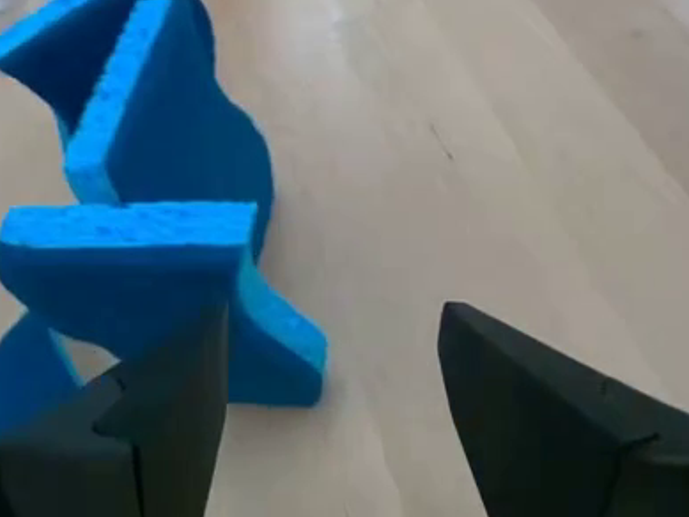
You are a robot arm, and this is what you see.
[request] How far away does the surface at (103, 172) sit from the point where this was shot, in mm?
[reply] Its depth is about 139 millimeters.
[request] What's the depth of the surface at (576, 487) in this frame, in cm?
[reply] It's about 7.0 centimeters away.
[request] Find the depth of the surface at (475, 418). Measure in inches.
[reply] Depth: 3.7 inches.
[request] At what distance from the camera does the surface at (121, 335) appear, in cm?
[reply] About 15.8 centimeters from the camera.
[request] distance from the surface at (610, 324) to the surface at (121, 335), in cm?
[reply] approx 16.2 centimeters
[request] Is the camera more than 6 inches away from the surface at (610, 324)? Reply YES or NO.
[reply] YES
